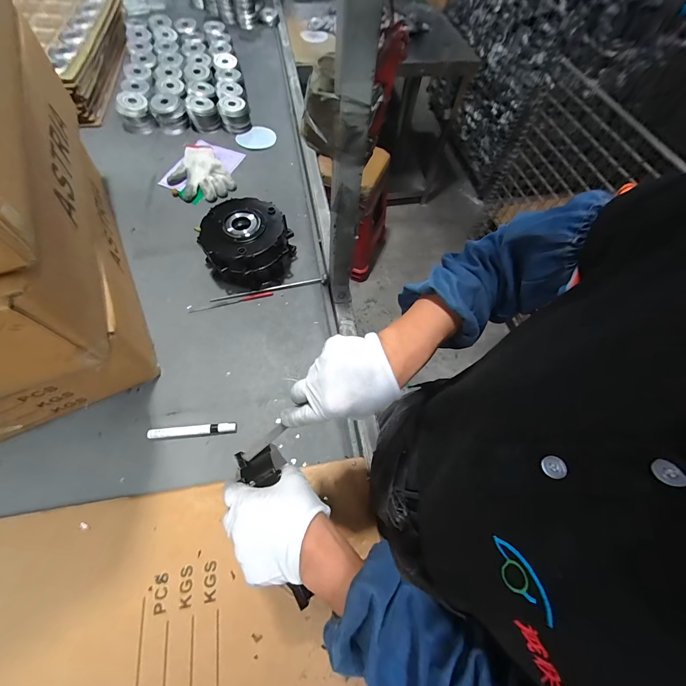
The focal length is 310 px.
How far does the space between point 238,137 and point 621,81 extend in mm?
1831

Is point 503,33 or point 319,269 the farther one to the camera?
point 503,33

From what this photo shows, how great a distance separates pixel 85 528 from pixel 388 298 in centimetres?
144.1

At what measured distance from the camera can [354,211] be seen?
50.3 centimetres

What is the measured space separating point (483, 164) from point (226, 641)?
7.871ft

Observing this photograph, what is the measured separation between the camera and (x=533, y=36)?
171.9 cm

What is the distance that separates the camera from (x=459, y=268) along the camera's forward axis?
0.329m

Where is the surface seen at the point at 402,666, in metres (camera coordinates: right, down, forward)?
(0.047, 0.255, 0.246)

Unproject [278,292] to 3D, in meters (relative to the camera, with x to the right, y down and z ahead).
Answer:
(-0.142, -0.111, 0.682)

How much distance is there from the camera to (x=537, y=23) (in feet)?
5.774

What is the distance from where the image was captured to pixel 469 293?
0.316 meters

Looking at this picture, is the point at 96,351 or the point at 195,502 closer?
the point at 96,351

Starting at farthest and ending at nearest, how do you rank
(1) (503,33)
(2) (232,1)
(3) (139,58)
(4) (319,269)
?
1. (1) (503,33)
2. (2) (232,1)
3. (3) (139,58)
4. (4) (319,269)

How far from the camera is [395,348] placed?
0.991ft

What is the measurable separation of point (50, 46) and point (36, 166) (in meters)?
0.871

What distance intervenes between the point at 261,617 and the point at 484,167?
2369mm

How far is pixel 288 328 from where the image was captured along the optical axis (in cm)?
64.6

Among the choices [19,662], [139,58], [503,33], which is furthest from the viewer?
[503,33]

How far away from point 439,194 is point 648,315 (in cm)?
206.2

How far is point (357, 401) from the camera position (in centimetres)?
28.5

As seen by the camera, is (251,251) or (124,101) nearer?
(251,251)

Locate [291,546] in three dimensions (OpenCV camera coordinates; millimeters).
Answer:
(-46, 185, 282)

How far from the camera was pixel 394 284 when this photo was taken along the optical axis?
1731mm
